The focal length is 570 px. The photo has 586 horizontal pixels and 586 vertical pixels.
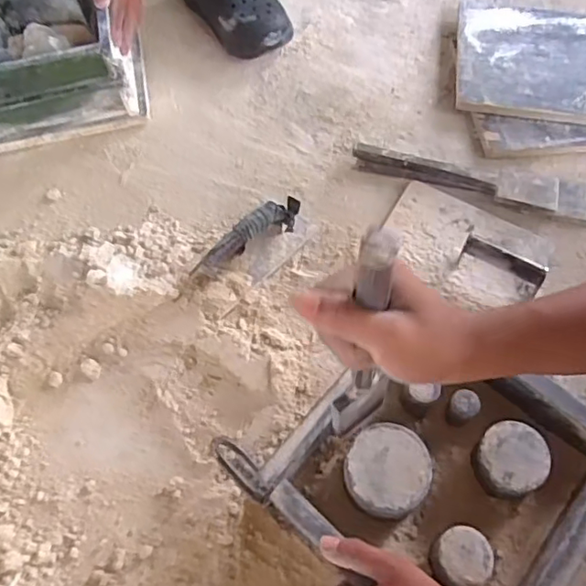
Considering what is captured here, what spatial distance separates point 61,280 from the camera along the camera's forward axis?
70.6cm

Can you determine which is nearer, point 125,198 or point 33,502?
point 33,502

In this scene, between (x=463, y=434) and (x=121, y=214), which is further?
(x=121, y=214)

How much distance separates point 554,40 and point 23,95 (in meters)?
0.79

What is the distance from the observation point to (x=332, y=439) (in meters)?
0.56

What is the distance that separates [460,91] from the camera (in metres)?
0.82

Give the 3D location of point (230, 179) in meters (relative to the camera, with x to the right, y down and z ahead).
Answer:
(-0.087, -0.159, 0.793)

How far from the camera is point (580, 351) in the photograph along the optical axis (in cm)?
35.2

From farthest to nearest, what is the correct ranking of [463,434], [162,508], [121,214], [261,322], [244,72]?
[244,72], [121,214], [261,322], [162,508], [463,434]

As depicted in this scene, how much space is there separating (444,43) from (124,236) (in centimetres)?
60.3

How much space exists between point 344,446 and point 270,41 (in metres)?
0.58

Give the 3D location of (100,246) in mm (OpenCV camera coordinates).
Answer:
(-240, -60, 726)

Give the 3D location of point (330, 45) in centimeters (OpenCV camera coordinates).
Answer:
(6.0, -40.1, 88.9)

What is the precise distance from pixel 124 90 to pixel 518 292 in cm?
58.1

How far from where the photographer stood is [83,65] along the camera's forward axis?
0.72 m

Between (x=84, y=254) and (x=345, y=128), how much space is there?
1.302ft

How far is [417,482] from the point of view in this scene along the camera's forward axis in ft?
1.63

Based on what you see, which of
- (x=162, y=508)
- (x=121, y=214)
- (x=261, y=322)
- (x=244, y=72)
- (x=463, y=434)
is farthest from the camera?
(x=244, y=72)

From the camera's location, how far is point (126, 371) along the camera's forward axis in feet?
2.22

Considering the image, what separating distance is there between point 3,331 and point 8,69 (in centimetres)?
32.1

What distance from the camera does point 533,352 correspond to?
0.35 m

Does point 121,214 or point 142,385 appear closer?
point 142,385

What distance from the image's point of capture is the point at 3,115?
0.77 m
